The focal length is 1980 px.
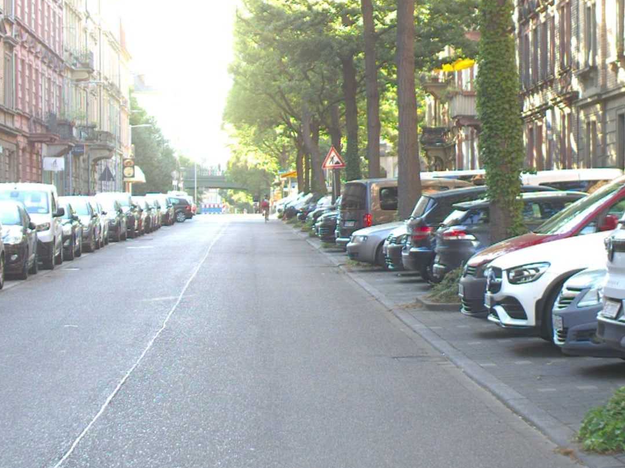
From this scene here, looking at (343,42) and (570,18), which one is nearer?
(343,42)

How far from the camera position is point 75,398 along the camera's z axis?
49.8ft

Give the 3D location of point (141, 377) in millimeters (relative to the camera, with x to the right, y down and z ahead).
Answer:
(-1452, 1209, 16806)

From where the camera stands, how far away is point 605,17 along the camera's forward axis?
60337mm

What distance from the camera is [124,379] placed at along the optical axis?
16.8m

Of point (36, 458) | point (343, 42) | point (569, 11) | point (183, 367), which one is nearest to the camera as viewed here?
point (36, 458)

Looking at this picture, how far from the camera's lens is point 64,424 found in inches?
526

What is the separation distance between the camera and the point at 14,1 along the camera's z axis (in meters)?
75.9

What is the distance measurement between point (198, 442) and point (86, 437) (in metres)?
0.73

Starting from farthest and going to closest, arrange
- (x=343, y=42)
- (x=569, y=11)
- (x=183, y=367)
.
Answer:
(x=569, y=11) > (x=343, y=42) > (x=183, y=367)

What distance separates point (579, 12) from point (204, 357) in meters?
47.8

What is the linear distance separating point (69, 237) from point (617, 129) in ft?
70.9

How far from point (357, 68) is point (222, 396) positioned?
5561cm

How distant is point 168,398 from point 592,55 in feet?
160

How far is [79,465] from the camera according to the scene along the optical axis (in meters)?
11.2

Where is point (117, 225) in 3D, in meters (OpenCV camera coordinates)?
(-5.57, -0.23, 56.65)

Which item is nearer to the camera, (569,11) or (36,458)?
(36,458)

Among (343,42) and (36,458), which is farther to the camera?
(343,42)

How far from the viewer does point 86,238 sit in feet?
153

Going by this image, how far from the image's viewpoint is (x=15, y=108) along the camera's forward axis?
75.6 metres

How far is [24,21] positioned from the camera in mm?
78978

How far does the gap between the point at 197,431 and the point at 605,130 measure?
4836cm

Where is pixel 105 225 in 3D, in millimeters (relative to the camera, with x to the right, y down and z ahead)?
(-5518, -221, 52813)
